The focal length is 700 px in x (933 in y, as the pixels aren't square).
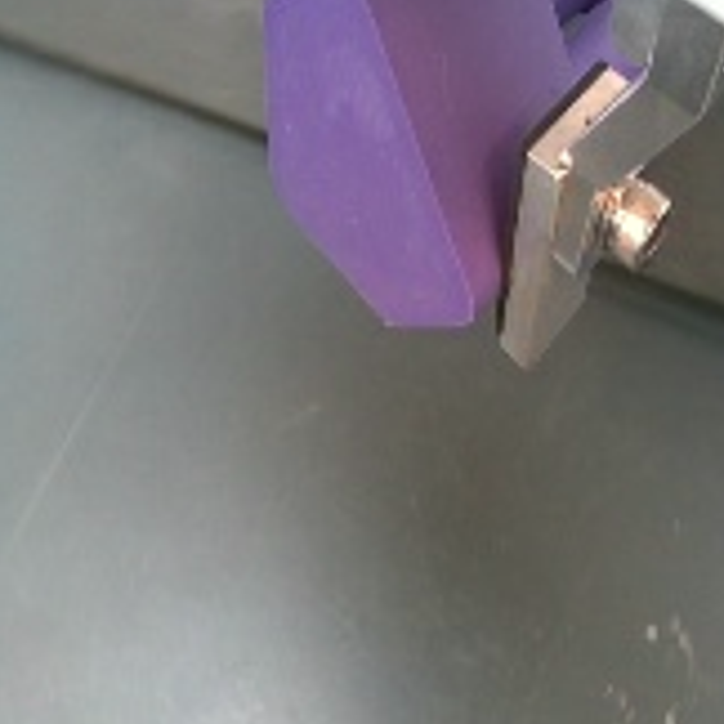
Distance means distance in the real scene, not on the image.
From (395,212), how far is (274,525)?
0.415ft

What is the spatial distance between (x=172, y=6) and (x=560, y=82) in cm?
24.1

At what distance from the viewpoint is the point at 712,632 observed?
21.5 cm

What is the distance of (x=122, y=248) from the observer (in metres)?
0.290

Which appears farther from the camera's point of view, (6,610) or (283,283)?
(283,283)

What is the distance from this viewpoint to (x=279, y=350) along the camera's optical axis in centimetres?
26.6

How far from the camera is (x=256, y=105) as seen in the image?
0.312 meters

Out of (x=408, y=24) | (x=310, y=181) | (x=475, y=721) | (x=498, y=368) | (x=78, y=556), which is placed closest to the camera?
(x=408, y=24)

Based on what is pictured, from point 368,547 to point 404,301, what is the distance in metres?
0.105

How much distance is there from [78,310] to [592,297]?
0.203m

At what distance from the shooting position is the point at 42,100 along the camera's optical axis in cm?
33.4

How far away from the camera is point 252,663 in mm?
212

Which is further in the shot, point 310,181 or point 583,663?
point 583,663

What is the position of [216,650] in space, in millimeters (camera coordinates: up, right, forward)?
(-65, -44, 214)

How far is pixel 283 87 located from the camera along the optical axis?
5.35 inches

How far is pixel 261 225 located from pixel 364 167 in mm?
174

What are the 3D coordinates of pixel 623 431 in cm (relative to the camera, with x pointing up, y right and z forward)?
(-1.9, 9.5, 24.9)

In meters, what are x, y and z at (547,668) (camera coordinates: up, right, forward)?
(-0.070, 0.056, 0.211)

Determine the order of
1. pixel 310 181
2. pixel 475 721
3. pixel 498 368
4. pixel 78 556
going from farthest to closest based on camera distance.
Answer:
pixel 498 368, pixel 78 556, pixel 475 721, pixel 310 181

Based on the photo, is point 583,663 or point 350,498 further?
point 350,498

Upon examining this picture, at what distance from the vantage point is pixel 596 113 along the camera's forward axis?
0.104 meters

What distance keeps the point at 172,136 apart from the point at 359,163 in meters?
0.217

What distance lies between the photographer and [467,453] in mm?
245
